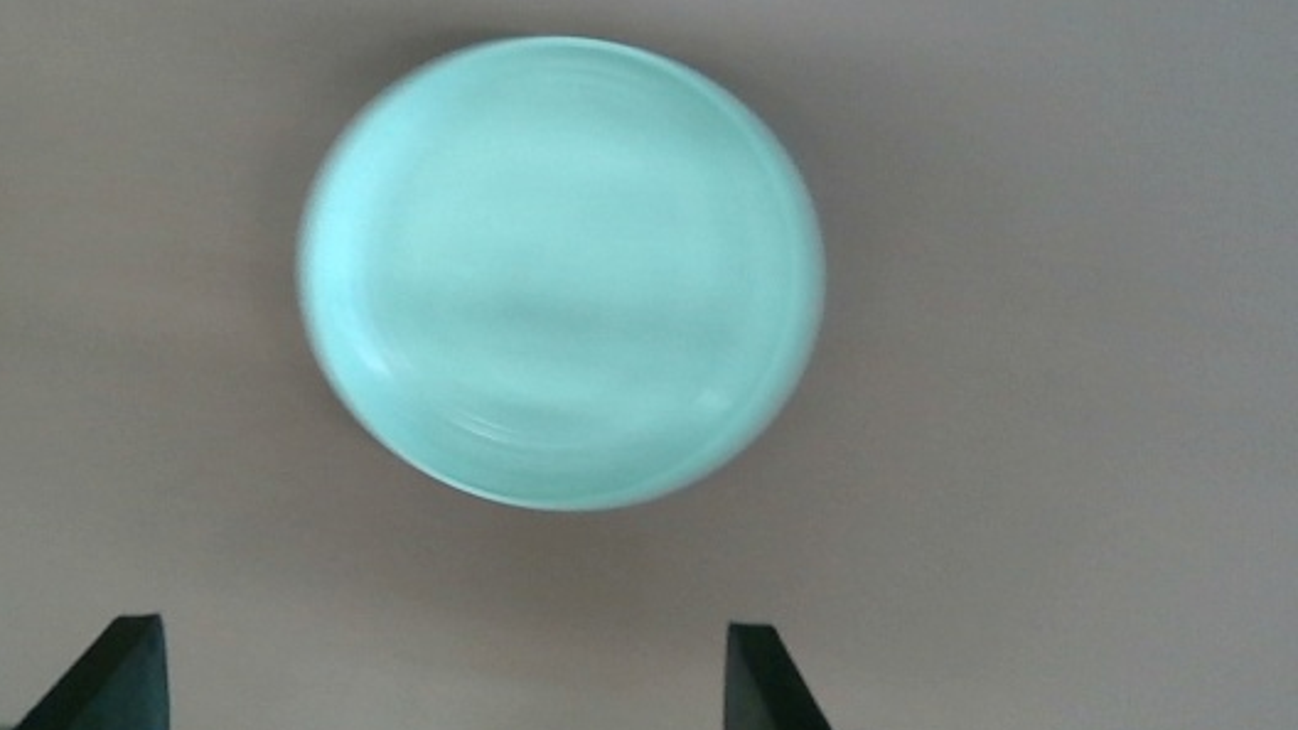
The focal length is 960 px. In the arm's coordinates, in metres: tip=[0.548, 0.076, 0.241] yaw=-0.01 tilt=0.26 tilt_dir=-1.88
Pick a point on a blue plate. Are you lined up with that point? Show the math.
Blue plate: at (564, 249)
Spot straight below the gripper: (530, 235)
Offset right in the image ≈ 0.014 m
Offset up in the image ≈ -0.006 m
Image right, in the arm's axes = (cos(yaw), sin(yaw)) = (cos(-0.01), sin(-0.01)) = (1.000, -0.010)
Image up, in the arm's axes = (-sin(yaw), cos(yaw)) = (0.010, 1.000)
Move = offset right * image right + offset up * image up = 0.014 * (1.000, -0.010) + (-0.006) * (0.010, 1.000) = (0.014, -0.006) m
Goal = tip + move = (0.548, 0.076) + (0.014, -0.006) = (0.562, 0.070) m
Length of the move = sqrt(0.014^2 + (-0.006)^2) = 0.015 m
Lined up (within 0.02 m)? 0.015 < 0.02, so yes
